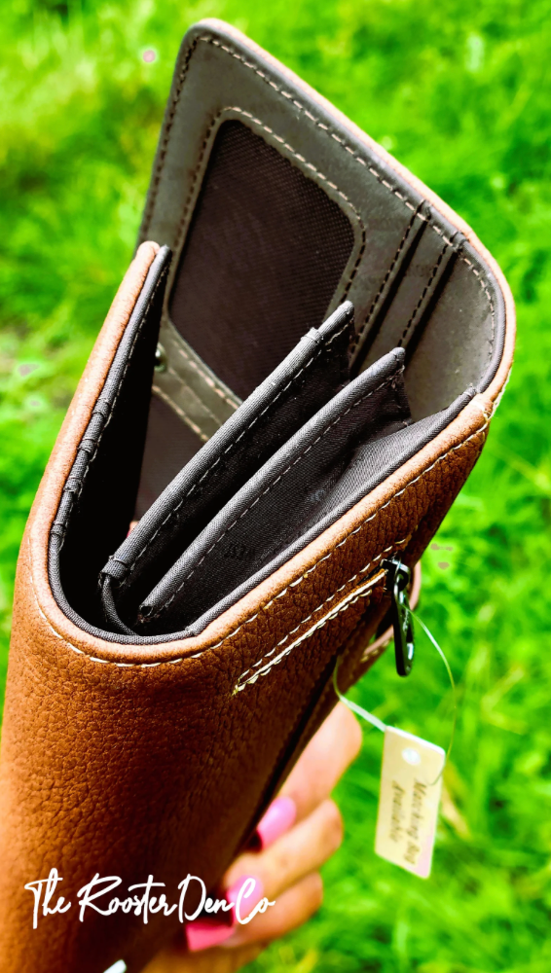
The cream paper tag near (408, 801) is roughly 2 cm across.
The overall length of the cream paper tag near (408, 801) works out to 4 cm.
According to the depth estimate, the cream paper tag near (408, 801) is 39 cm from the camera.
